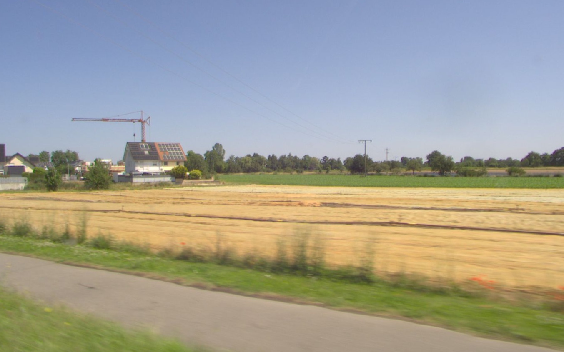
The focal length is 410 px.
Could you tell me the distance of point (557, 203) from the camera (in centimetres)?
3020

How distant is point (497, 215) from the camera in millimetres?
21131

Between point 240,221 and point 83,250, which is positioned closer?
point 83,250

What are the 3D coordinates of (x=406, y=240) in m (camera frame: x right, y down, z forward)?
(3.99, 2.00, 13.13)

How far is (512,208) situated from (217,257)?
2316cm

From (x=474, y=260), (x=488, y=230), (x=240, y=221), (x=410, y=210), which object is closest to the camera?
(x=474, y=260)

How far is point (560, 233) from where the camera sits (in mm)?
14632

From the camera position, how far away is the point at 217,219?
67.6ft

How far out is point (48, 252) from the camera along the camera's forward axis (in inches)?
416

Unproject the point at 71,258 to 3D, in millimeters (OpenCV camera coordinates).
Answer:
(-5131, 1944, 9877)

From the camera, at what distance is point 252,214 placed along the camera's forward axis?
22885mm

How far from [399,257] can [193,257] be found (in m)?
5.09

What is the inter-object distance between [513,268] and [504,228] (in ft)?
22.8

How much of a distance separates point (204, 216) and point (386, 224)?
1013cm

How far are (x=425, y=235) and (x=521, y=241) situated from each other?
9.46ft

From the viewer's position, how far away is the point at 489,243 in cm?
1231

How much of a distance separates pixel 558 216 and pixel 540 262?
507 inches

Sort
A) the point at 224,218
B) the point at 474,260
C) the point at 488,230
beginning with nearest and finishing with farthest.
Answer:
the point at 474,260 < the point at 488,230 < the point at 224,218

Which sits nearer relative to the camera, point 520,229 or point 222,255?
point 222,255

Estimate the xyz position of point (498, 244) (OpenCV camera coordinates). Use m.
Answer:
(6.44, 1.96, 12.24)

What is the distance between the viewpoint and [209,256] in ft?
31.1

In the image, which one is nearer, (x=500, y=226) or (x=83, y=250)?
(x=83, y=250)

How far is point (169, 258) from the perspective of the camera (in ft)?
32.3
